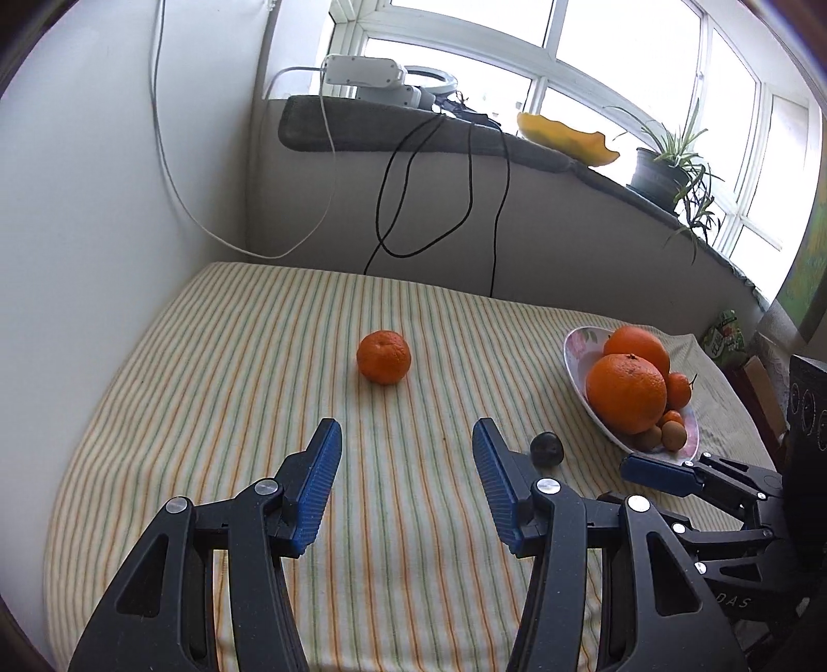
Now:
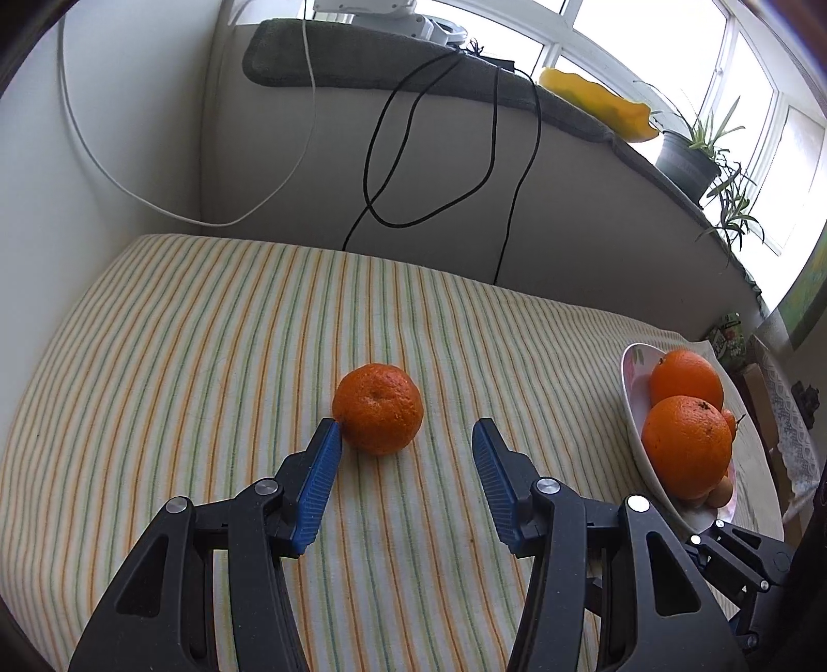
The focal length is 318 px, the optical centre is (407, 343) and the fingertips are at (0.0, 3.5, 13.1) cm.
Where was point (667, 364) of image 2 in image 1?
[613, 338]
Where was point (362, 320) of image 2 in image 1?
[376, 316]
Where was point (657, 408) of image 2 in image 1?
[594, 366]
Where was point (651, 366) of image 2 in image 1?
[602, 344]
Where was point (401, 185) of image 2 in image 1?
[404, 224]
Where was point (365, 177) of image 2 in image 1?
[377, 220]
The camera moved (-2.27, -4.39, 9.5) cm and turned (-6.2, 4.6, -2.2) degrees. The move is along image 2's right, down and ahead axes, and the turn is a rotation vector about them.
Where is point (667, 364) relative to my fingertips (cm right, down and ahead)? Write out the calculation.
Match in image 1: (613, 338)
Lens distortion: too large to triangulate
Depth: about 18.5 cm
Right of the camera: about 20.2 cm
Down from the camera: about 1.6 cm
Offset = (right, down, depth) - fingertips = (20.2, 1.6, 18.5) - (0.0, 3.5, 13.1) = (20.2, -1.9, 5.4) cm
Would the fingertips close on that exact spot? no
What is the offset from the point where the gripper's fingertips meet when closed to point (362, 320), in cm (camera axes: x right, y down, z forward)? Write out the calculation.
Match in image 1: (376, 316)
Lens distortion: small
With the camera's turn undone = (376, 316) rotated by (6.2, -4.6, 2.2) degrees = (351, 279)
Shift in y = 279 - 320 = -41 px
Pixels from centre = 279 - 343 = -64 px
Depth = (focal length * move down - pixels from centre * move ahead) / shift = (318 * (-4.39) - (-64) * 9.5) / (-41) = (-1396.02 - (-608)) / (-41) = -788.02 / (-41) = 19.2 cm
Right of the camera = (x - centre x) * depth / focal length = (362 - 407) * 19.2 / 318 = -2.7 cm
Down from the camera = (y - centre y) * depth / focal length = (320 - 343) * 19.2 / 318 = -1.4 cm
Offset = (right, down, depth) - fingertips = (-2.7, -1.4, 19.2) - (0.0, 3.5, 13.1) = (-2.7, -4.9, 6.1) cm
Would the fingertips close on that exact spot? no
